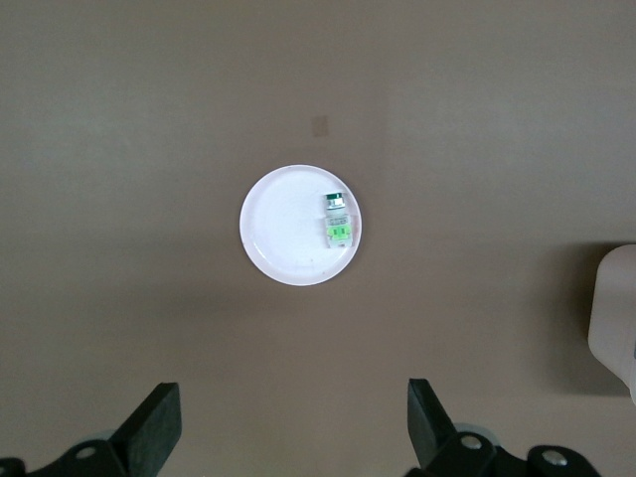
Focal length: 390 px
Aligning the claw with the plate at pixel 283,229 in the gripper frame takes 4.9 centimeters left and 4.5 centimeters up.
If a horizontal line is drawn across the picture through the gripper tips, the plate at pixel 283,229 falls above it.
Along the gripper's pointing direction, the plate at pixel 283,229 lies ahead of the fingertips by 44.3 centimeters.
